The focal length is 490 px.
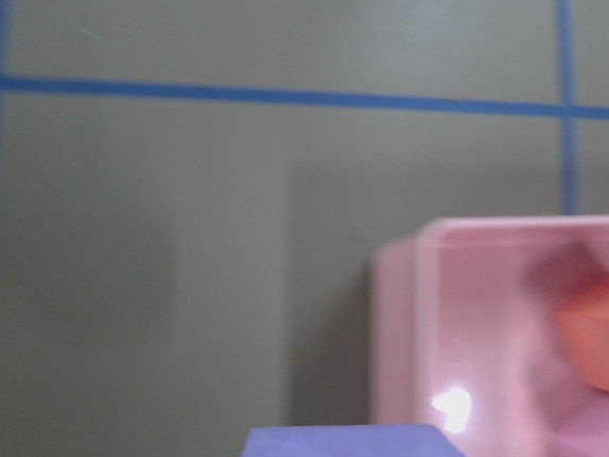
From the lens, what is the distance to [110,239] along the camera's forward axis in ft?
1.032

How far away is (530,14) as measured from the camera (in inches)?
14.96

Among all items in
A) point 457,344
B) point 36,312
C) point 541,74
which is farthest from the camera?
point 541,74

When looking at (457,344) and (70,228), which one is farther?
(457,344)

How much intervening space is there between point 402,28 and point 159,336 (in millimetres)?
274

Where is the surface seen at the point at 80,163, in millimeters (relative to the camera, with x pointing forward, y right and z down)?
(314, -141, -41)

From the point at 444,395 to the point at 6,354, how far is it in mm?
283

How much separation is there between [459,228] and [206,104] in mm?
184

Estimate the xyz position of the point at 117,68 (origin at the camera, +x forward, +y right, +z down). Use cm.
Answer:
(32.1, -12.1, -10.4)

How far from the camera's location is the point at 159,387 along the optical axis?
0.315 m

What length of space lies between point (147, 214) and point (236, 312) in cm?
8.6

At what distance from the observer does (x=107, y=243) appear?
1.031ft

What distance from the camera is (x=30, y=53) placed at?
1.025ft

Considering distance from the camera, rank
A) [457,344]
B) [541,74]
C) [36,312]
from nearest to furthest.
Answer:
[36,312]
[457,344]
[541,74]

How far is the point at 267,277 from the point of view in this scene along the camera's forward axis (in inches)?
13.01

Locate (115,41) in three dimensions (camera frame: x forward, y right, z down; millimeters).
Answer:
(322, -123, -122)

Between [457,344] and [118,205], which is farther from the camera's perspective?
[457,344]

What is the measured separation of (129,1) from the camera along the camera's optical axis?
325mm

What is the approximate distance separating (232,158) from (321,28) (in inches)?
4.45

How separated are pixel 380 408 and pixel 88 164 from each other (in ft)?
0.807

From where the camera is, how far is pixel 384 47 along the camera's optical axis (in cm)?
35.6

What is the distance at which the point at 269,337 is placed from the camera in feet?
1.078

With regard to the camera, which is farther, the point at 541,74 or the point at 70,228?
the point at 541,74
